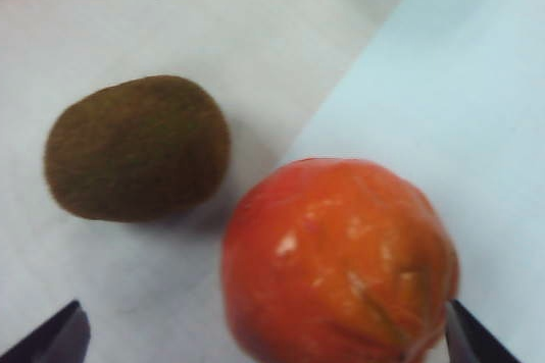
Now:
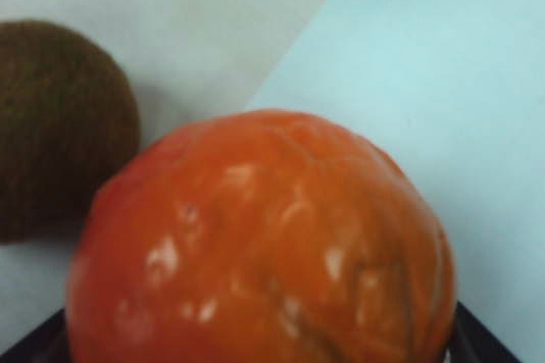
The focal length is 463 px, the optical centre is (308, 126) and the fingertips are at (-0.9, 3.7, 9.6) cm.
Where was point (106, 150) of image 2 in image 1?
[215, 160]
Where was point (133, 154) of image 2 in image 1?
[229, 163]
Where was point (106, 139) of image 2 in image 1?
[215, 153]
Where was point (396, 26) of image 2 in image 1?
[407, 76]
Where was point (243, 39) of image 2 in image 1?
[298, 86]
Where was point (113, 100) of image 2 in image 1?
[219, 128]
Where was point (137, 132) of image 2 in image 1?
[232, 148]
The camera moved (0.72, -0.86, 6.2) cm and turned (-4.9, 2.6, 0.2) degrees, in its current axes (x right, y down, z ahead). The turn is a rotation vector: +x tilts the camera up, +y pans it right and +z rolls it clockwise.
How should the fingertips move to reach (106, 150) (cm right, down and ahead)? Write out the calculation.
Match in image 1: (215, 160)
Lens distortion: small
With the camera's turn undone = (215, 160) rotated by (4.9, -2.6, -0.2) degrees = (193, 121)
Parallax in x = 193 − 106 = 87 px
Pixels from centre = 193 − 308 = -115 px
Depth = (focal length × move right − pixels from centre × move ahead) ÷ parallax = (463 × 0.72 − (-115) × 6.2) ÷ 87 = (333.36 − (-713)) ÷ 87 = 1046.36 ÷ 87 = 12.0 cm
Right of the camera = (x − centre x) × depth ÷ focal length = (106 − 308) × 12.0 ÷ 463 = -5.2 cm
Down from the camera = (y − centre y) × depth ÷ focal length = (150 − 126) × 12.0 ÷ 463 = 0.6 cm
Offset = (right, down, depth) − fingertips = (-5.2, 0.6, 12.0) − (-0.9, 3.7, 9.6) = (-4.3, -3.1, 2.4) cm
Is that point where the fingertips would close? no
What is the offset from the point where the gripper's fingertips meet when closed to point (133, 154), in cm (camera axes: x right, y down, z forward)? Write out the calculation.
Match in image 1: (229, 163)
Lens distortion: small
With the camera's turn undone = (229, 163) rotated by (4.9, -2.6, -0.2) degrees = (208, 124)
Parallax in x = 208 − 133 = 75 px
Pixels from centre = 208 − 308 = -100 px
Depth = (focal length × move right − pixels from centre × move ahead) ÷ parallax = (463 × 0.72 − (-100) × 6.2) ÷ 75 = (333.36 − (-620)) ÷ 75 = 953.36 ÷ 75 = 12.7 cm
Right of the camera = (x − centre x) × depth ÷ focal length = (133 − 308) × 12.7 ÷ 463 = -4.8 cm
Down from the camera = (y − centre y) × depth ÷ focal length = (154 − 126) × 12.7 ÷ 463 = 0.8 cm
Offset = (right, down, depth) − fingertips = (-4.8, 0.8, 12.7) − (-0.9, 3.7, 9.6) = (-3.9, -2.9, 3.1) cm
Is that point where the fingertips would close? no
